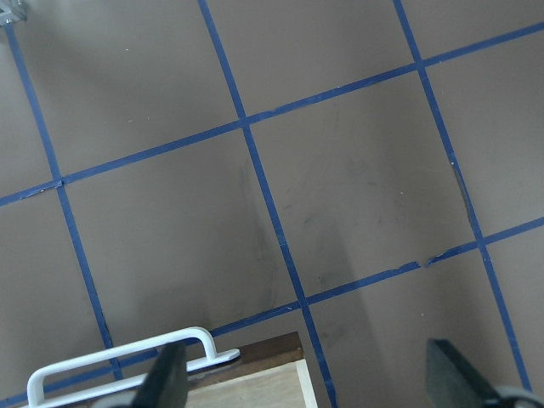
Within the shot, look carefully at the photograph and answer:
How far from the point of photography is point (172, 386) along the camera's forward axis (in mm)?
125

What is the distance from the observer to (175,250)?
1.618ft

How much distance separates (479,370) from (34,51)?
27.41 inches

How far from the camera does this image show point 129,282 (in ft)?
1.610

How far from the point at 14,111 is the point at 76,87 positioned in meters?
0.084

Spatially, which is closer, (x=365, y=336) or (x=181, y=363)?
(x=181, y=363)

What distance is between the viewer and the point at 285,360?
1.028ft

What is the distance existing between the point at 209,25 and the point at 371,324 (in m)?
0.433

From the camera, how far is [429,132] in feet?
1.656

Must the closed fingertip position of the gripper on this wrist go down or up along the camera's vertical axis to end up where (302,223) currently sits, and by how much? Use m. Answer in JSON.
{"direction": "up", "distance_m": 0.032}

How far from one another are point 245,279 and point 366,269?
0.505 feet

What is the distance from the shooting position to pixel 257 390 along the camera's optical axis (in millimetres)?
373

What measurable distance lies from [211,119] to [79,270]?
25.1cm

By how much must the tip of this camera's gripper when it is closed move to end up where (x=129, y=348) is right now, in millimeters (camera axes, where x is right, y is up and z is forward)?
(-141, -70, 187)

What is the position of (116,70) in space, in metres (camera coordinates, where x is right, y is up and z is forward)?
(-0.203, 0.167, 0.499)

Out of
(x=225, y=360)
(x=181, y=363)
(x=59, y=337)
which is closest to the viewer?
(x=181, y=363)

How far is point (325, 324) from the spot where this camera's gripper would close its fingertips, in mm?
351

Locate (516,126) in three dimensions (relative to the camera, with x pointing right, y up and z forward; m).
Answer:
(0.310, 0.098, 0.508)

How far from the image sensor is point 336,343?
0.493 meters

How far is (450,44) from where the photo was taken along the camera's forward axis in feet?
1.674

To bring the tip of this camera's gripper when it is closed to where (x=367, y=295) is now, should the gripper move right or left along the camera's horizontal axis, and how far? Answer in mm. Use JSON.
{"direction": "right", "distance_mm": 104}

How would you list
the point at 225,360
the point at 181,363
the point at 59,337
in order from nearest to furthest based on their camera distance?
the point at 181,363, the point at 225,360, the point at 59,337

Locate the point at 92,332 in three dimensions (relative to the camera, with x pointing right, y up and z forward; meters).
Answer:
(-0.230, -0.164, 0.488)

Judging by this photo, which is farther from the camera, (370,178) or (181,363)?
(370,178)

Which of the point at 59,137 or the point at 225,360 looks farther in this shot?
the point at 59,137

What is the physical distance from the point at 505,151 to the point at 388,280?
0.226m

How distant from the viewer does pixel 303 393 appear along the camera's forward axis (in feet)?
1.095
